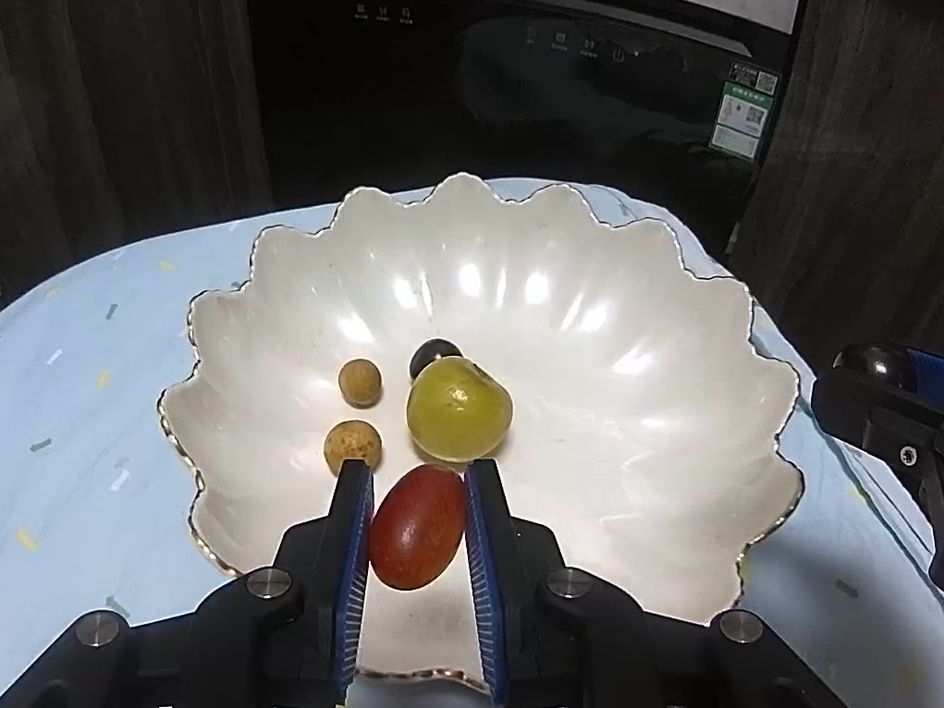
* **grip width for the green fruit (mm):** 47
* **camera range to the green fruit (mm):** 243
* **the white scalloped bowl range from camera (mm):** 270
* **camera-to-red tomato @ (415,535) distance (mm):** 107
